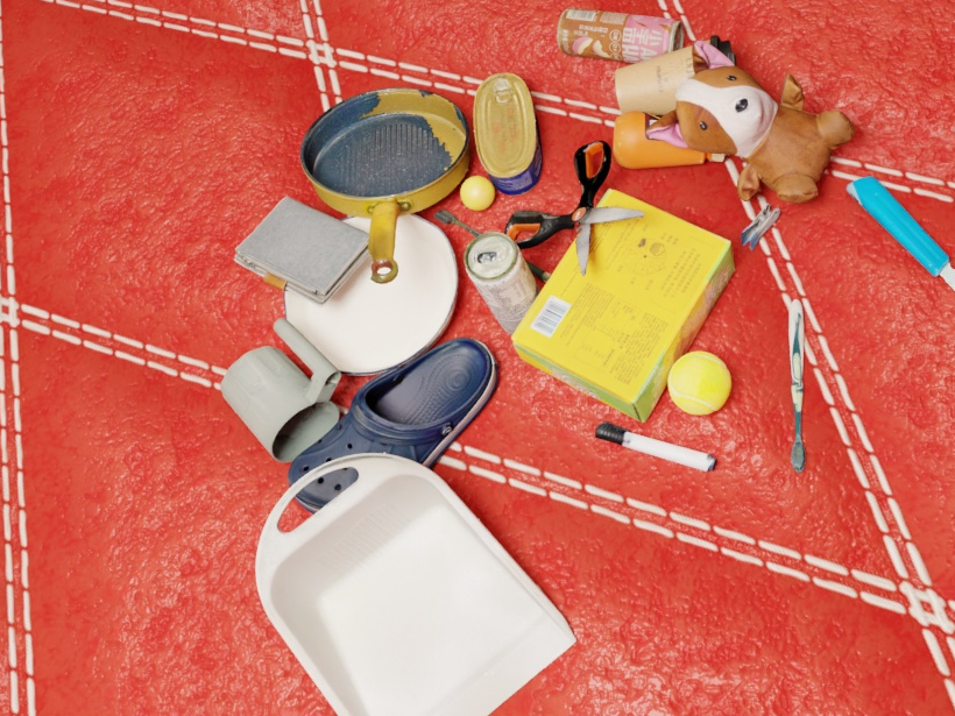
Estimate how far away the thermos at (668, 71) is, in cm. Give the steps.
Edges: (616, 99), (735, 58)
Physical size across the view ~ 14.6 cm
Size in the image = sqrt((735 - 616)**2 + (99 - 58)**2) = 126 px
Focal length ~ 1070 px
Distance from the camera = focal length * physical size / size in the image = 1070 * 14.6 / 126 = 124.0 cm
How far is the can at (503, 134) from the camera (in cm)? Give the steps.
Edges: (498, 73), (517, 194)
Physical size across the view ~ 14.6 cm
Size in the image = sqrt((517 - 498)**2 + (194 - 73)**2) = 122 px
Distance from the camera = focal length * physical size / size in the image = 1070 * 14.6 / 122 = 128.0 cm
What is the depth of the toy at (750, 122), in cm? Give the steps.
Edges: (693, 43), (850, 139)
Physical size across the view ~ 20.0 cm
Size in the image = sqrt((850 - 693)**2 + (139 - 43)**2) = 184 px
Distance from the camera = focal length * physical size / size in the image = 1070 * 20.0 / 184 = 116.3 cm
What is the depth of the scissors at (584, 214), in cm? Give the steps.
Edges: (514, 243), (610, 148)
Physical size across the view ~ 14.7 cm
Size in the image = sqrt((610 - 514)**2 + (243 - 148)**2) = 135 px
Distance from the camera = focal length * physical size / size in the image = 1070 * 14.7 / 135 = 116.5 cm
